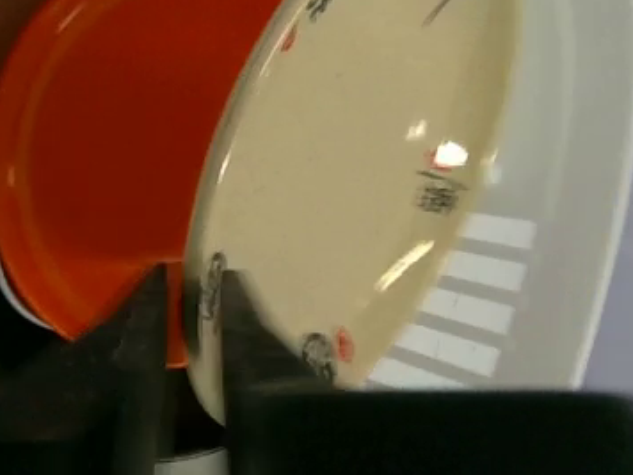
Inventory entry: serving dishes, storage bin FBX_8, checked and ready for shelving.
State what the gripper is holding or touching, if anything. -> The gripper appears to be holding the rim of the cream plate.
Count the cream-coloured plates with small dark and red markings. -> One
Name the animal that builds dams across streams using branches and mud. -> The beaver
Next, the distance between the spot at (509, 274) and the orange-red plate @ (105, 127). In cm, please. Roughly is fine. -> ~23 cm
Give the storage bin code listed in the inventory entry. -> FBX_8
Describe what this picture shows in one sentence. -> A close, slightly blurry view of a cream plate with small dark and red markings, between an orange-red dish and a white piece with a row of pale bars, with dark gripper parts along the bottom.
